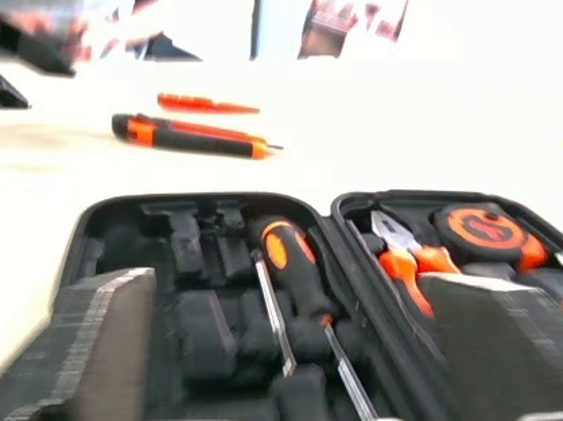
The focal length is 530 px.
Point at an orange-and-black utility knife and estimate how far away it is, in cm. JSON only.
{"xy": [140, 129], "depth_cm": 42.8}
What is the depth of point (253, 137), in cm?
43.8
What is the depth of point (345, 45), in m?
0.895
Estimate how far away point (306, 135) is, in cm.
49.5
